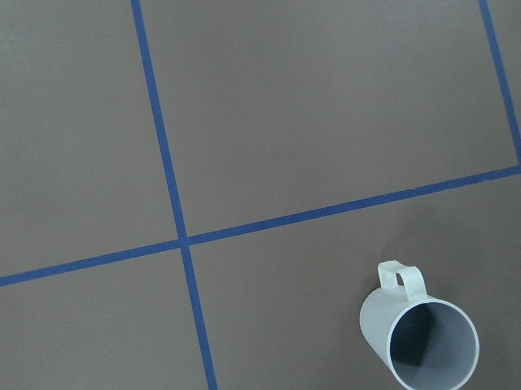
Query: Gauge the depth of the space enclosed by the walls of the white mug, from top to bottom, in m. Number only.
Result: 0.091
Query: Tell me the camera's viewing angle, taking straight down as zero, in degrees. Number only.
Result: 4
